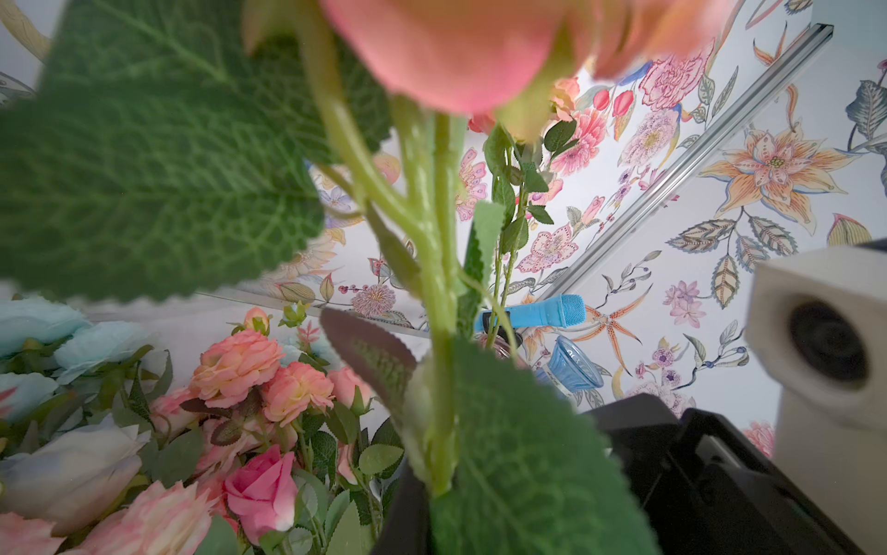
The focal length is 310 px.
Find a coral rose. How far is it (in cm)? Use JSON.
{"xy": [241, 361], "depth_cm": 25.4}
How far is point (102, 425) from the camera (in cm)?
19.5
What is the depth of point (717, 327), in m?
0.629
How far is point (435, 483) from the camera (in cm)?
6.9
